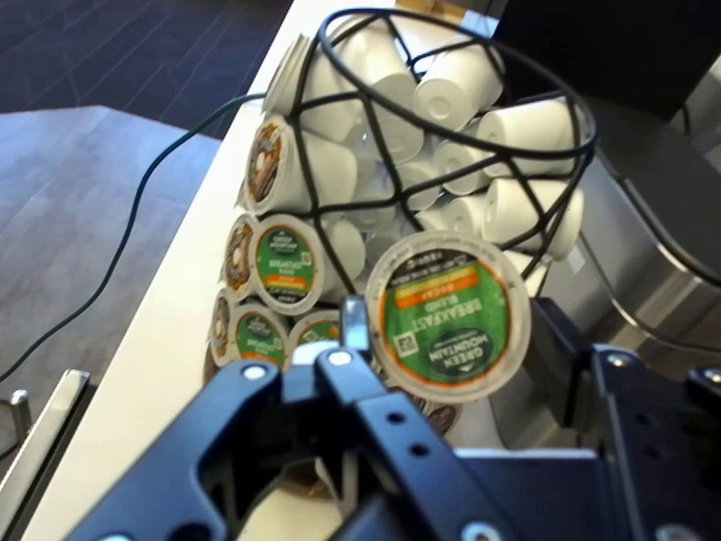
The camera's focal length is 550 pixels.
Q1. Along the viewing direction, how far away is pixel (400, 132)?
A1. Around 264 mm.

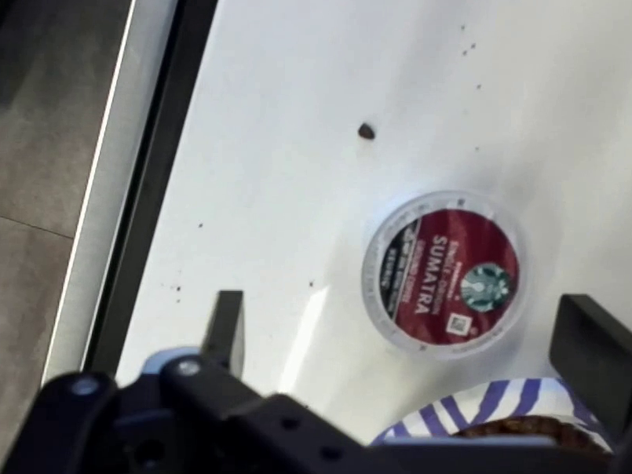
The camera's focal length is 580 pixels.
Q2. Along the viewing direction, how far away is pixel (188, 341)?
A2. Around 217 mm.

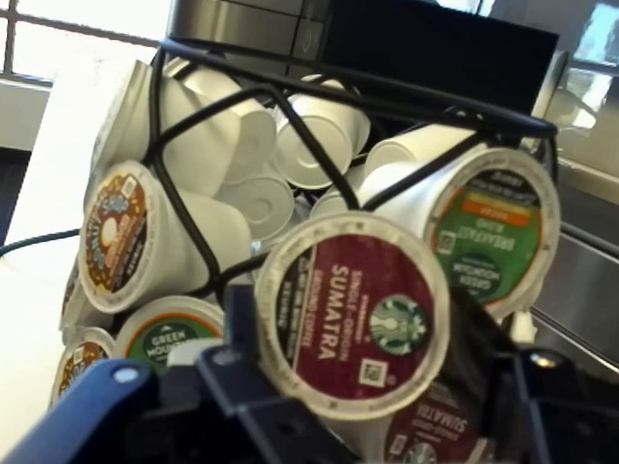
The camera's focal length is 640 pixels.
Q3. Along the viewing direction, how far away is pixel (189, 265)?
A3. Around 194 mm.

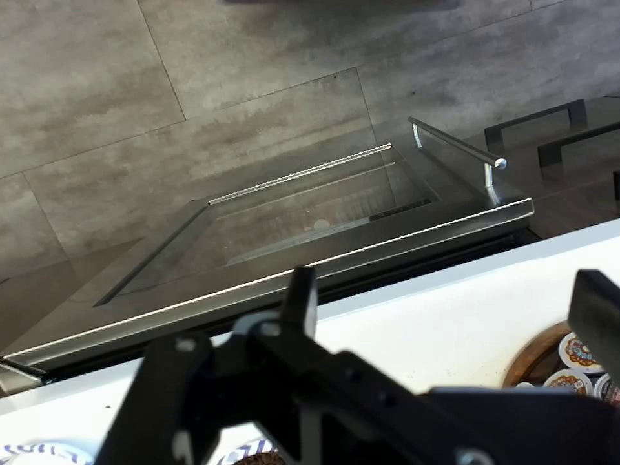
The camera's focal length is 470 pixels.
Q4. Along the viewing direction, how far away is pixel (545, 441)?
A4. Around 80 mm.

